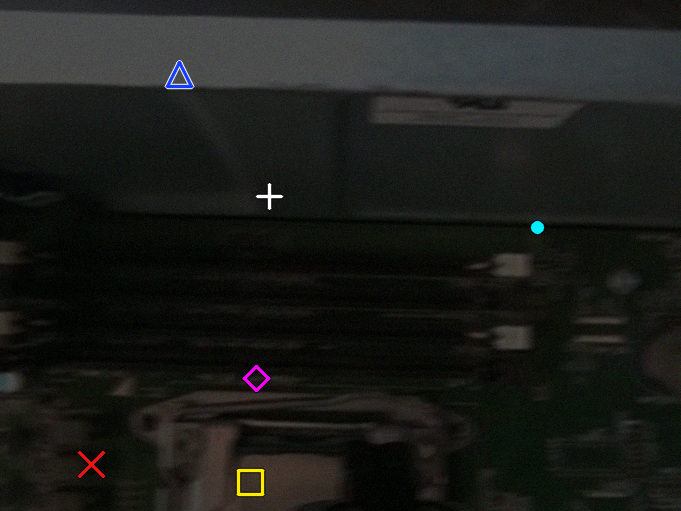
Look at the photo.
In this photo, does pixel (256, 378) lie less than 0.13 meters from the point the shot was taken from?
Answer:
No.
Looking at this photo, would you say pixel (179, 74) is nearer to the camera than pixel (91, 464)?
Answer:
Yes.
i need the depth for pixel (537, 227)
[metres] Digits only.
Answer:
0.200
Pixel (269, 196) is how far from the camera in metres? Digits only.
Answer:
0.176
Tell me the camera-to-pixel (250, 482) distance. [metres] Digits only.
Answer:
0.192
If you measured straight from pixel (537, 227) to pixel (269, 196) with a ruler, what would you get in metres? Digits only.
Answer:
0.083
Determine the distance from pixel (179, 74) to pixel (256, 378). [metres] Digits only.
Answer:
0.154
